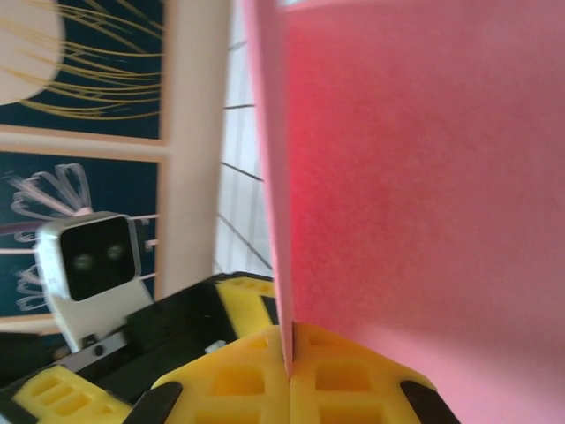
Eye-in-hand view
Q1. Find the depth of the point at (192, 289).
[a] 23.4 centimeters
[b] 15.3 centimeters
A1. a

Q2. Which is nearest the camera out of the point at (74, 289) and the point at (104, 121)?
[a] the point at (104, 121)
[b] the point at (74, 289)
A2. b

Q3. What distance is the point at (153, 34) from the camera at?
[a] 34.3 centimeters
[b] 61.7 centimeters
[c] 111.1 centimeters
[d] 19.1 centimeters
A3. b

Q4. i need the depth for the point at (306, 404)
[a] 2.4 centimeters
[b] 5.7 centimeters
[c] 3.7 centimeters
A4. b

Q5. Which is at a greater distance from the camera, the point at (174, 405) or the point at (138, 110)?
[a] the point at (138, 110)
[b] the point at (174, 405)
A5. a

